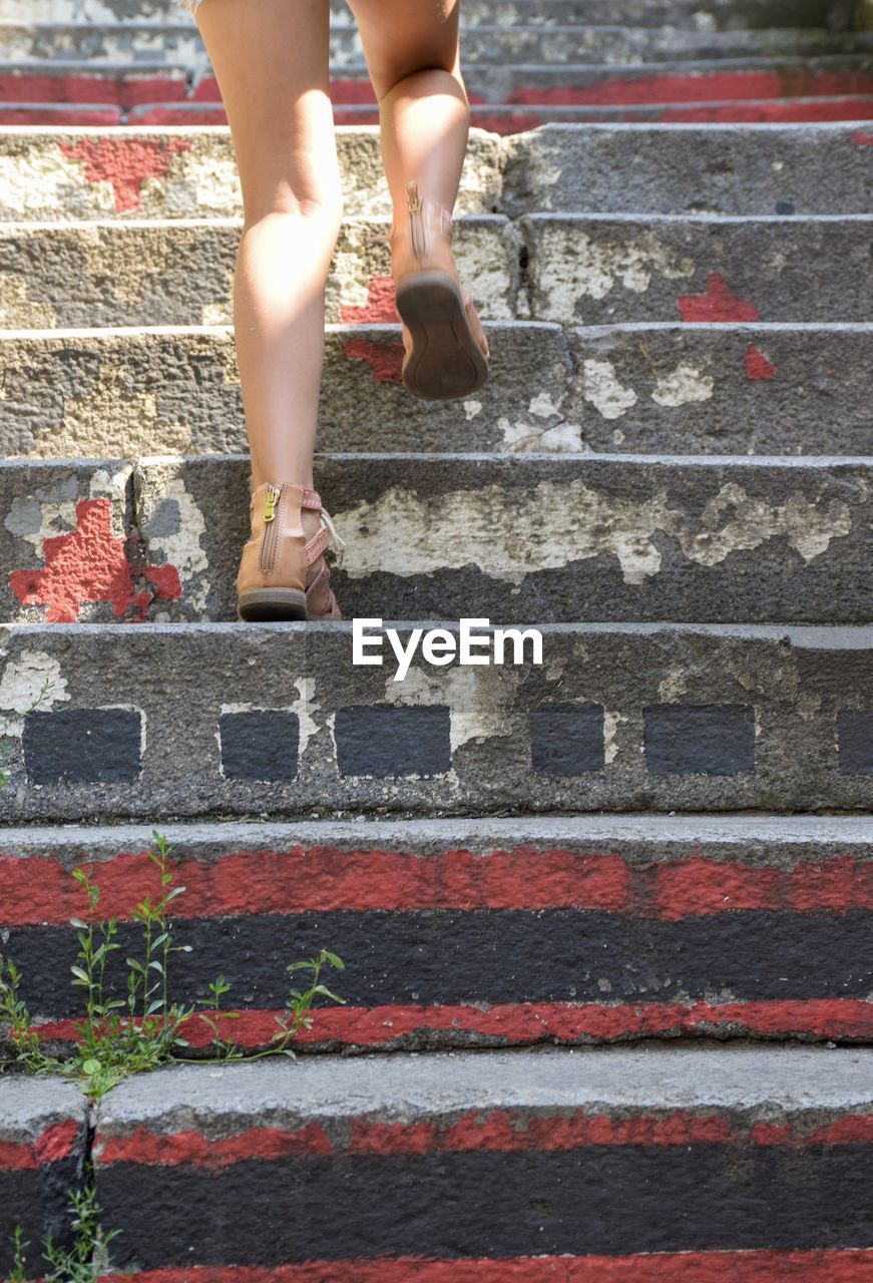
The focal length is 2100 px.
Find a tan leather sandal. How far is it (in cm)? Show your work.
Position in the image: (435, 306)
Edge pixels: (412, 182), (451, 398)
Span in pixels = √((451 - 412)² + (398 - 182)²) = 219 px
True span ≈ 22.0 cm
Depth = focal length · true span / span in pixels = 2100 · 22.0 / 219 = 211.0 cm
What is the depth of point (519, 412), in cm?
239.9
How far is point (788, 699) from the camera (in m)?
1.991
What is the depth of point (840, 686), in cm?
199.5
